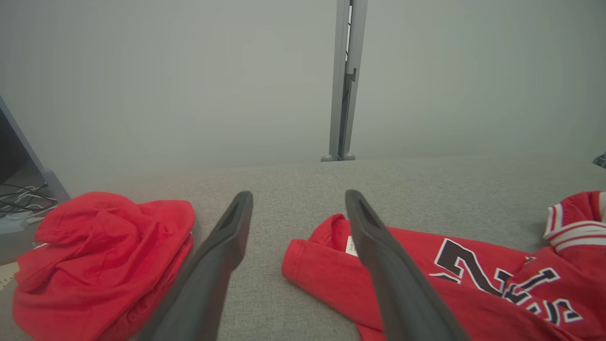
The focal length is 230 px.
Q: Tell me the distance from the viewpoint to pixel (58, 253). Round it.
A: The range from the camera to pixel (58, 253) is 24 cm.
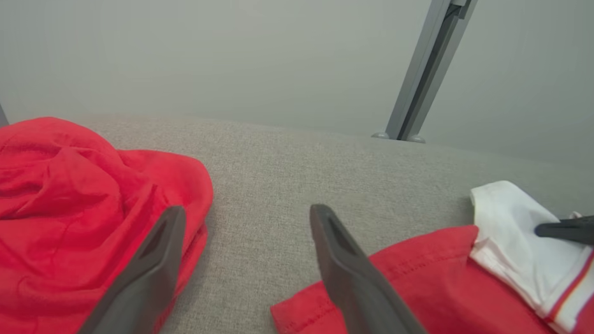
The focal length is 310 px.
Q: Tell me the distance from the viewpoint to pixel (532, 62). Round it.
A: The range from the camera to pixel (532, 62) is 62 cm.
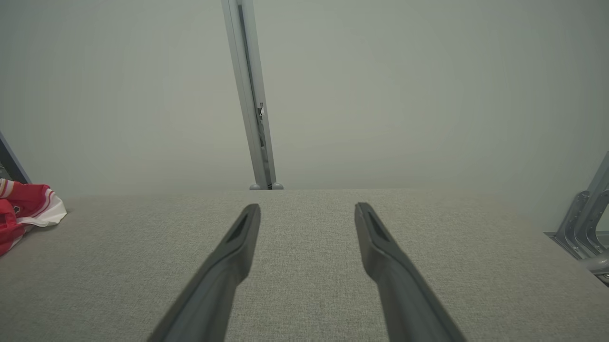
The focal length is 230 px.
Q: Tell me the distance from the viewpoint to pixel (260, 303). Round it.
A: The range from the camera to pixel (260, 303) is 24 cm.
